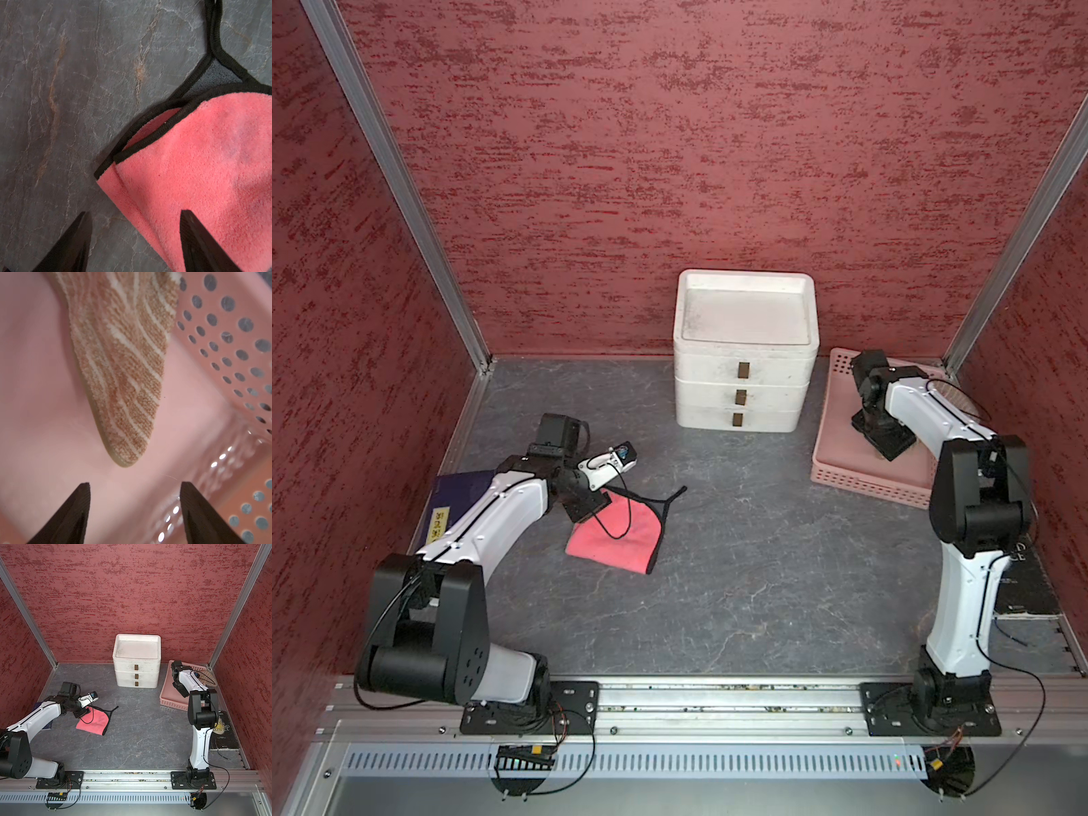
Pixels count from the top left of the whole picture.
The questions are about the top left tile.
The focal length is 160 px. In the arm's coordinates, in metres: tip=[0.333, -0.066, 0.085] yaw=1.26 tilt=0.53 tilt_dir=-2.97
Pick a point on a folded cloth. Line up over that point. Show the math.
Folded cloth: at (243, 171)
Spot straight below the gripper: (151, 184)
Error right in the image ≈ 0.077 m
Error up in the image ≈ 0.014 m
Image right, in the arm's axes = (cos(yaw), sin(yaw)) = (cos(1.26), sin(1.26)) = (0.306, 0.952)
Image up, in the arm's axes = (-sin(yaw), cos(yaw)) = (-0.952, 0.306)
Move = error right × image right + error up × image up = 0.077 × (0.306, 0.952) + 0.014 × (-0.952, 0.306) = (0.010, 0.078) m
New position = tip + move = (0.333, -0.066) + (0.010, 0.078) = (0.343, 0.012) m
Length of the move = √(0.010² + 0.078²) = 0.079 m
Lined up before the move (within 0.02 m)? 0.079 ≥ 0.02, so no
